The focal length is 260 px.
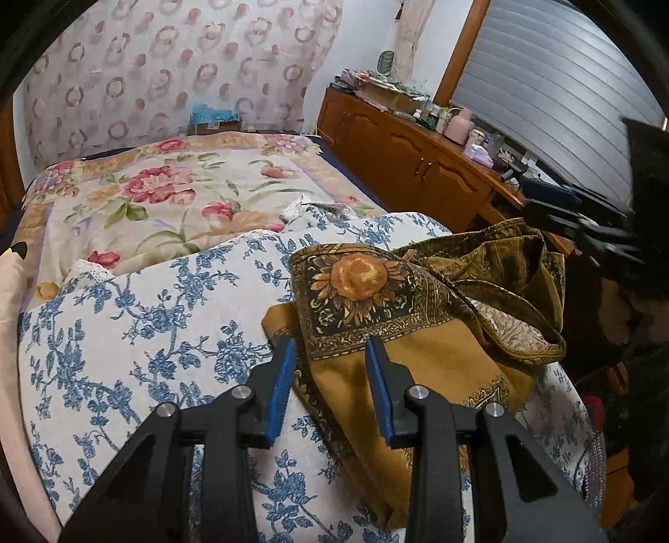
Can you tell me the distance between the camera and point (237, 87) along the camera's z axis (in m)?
1.31

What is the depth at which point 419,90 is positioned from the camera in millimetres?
1395

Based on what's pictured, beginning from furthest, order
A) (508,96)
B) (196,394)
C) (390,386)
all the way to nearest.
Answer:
(508,96) → (196,394) → (390,386)

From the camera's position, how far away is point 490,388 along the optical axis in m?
0.15

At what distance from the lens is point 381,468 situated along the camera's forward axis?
104mm

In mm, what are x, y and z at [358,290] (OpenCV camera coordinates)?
(16, 8, 157)

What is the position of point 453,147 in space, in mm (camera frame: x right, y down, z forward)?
(660, -711, 1164)

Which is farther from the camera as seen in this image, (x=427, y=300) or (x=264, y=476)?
(x=427, y=300)

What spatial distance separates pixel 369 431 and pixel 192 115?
1.89 m

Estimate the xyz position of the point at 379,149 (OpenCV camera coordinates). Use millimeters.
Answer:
(299, -800, 1454)

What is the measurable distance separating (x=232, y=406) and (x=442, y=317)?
0.16 meters

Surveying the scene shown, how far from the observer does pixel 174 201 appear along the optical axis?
0.65 metres

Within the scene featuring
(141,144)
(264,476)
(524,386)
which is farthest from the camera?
(141,144)

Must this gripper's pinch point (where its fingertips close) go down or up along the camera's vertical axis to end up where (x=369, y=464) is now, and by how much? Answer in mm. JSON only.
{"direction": "down", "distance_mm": 63}

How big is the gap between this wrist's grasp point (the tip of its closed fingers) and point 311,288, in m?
0.04

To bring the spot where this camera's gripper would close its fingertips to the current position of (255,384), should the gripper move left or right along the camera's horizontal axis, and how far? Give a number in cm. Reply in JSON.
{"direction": "left", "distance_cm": 2.7}

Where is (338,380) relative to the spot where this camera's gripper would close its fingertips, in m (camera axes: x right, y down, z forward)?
(0.004, 0.023, 0.005)

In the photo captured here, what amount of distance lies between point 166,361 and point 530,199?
0.31m

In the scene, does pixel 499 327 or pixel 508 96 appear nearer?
pixel 499 327

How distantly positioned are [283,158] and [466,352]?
106.7cm

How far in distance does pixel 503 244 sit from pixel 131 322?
336 mm

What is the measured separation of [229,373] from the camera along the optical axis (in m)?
0.15

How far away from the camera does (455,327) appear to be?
176 mm

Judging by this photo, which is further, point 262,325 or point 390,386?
point 262,325

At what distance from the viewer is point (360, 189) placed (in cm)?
102.3

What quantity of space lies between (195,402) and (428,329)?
162 mm

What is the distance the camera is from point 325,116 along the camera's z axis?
5.807ft
